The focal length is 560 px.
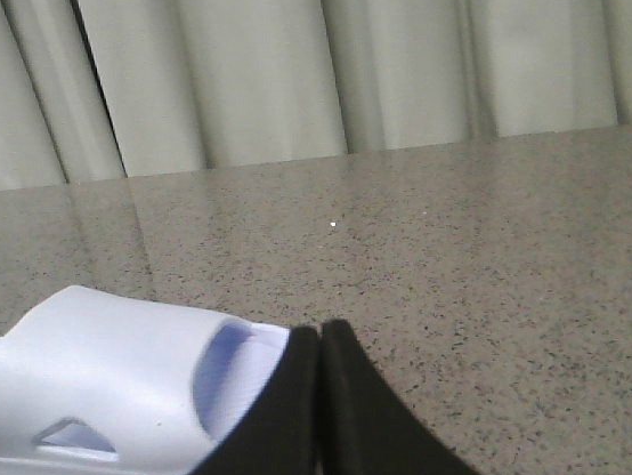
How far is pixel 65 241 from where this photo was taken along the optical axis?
19.36 inches

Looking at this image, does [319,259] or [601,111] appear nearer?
[319,259]

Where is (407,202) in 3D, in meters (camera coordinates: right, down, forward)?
(0.077, -0.029, 0.465)

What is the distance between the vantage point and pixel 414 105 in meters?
0.609

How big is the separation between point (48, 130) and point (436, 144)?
0.454 metres

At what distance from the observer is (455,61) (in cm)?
59.7

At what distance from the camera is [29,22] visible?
0.612m

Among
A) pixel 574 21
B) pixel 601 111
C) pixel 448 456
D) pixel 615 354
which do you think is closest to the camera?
pixel 448 456

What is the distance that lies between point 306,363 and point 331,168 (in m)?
0.502

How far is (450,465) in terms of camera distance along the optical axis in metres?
0.068

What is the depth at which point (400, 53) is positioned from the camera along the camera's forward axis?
0.588 meters

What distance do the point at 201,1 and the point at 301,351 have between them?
1.963ft

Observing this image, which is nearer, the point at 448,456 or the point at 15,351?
the point at 448,456

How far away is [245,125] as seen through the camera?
0.652 metres

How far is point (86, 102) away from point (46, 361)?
48.8 cm

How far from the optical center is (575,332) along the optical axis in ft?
0.903

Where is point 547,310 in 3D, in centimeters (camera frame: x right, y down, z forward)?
(12.2, 3.8, 29.7)

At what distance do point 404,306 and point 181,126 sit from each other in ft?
1.361

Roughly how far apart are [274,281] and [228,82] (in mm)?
350

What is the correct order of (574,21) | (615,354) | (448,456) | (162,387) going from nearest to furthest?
(448,456), (162,387), (615,354), (574,21)

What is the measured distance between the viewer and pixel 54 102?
645mm

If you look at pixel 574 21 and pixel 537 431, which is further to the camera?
pixel 574 21

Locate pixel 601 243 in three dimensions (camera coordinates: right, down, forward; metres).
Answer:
(0.181, 0.004, 0.355)
